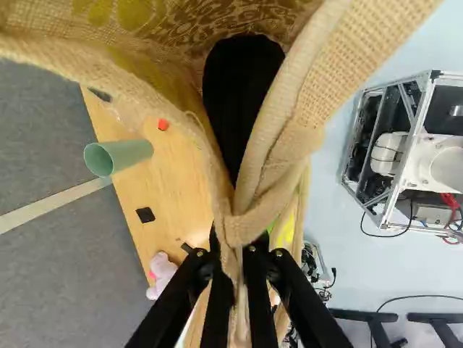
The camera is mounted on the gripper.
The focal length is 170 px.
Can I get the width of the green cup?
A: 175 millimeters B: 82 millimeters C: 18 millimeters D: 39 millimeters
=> B
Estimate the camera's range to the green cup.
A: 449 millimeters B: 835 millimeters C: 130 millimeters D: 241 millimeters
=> A
